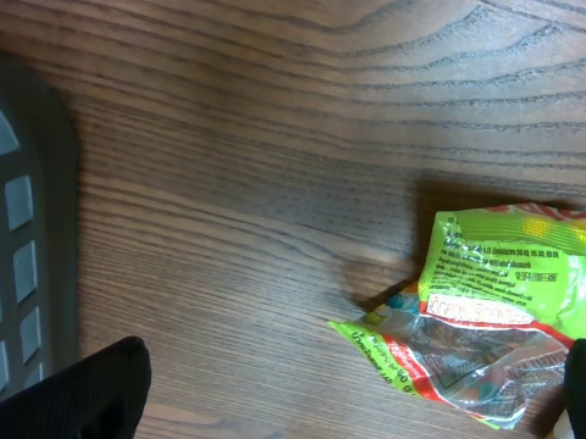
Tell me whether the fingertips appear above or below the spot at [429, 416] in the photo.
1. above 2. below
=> 1
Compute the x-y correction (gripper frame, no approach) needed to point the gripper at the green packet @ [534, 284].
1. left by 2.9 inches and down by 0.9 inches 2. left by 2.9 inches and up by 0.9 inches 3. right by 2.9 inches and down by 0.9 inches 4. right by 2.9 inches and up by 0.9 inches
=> 3
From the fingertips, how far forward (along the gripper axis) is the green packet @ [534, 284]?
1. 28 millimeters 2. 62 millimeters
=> 2
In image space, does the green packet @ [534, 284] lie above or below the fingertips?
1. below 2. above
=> 2
